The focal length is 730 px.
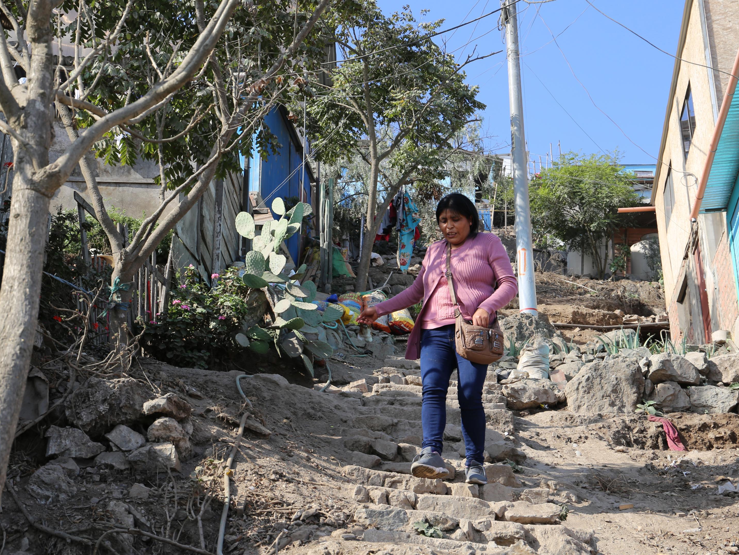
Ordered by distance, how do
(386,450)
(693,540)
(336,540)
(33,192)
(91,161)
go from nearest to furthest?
(33,192) → (336,540) → (693,540) → (386,450) → (91,161)

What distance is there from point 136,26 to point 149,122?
2.77 ft

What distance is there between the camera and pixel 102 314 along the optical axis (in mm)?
5176

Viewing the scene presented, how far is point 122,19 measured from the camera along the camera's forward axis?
3.53 meters

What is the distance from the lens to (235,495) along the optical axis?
339cm

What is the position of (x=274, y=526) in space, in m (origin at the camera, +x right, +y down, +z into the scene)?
(-0.42, 1.09, 3.20)

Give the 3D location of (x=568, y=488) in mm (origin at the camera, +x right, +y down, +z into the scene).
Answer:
(1227, 1299, 4442)

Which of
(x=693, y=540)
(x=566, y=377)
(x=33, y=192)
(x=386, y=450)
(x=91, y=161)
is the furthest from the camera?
(x=566, y=377)

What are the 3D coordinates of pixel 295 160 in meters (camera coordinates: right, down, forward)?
(-1.87, -2.96, 18.52)

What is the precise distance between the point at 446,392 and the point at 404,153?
1405 centimetres

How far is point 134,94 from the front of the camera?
6716mm

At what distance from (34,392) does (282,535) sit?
1558mm

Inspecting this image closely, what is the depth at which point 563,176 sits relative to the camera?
25.2 m

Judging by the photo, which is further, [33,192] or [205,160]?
[205,160]

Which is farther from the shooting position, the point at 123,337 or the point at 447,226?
the point at 123,337

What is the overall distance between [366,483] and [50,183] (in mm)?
2437

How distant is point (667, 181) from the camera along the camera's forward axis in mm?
15649

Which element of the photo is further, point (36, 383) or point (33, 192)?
point (36, 383)

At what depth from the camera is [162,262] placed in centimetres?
906

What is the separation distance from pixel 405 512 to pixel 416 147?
1436 cm

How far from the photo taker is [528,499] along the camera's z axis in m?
4.11

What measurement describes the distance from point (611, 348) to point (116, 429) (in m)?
6.15

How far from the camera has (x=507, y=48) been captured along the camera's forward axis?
10.6m
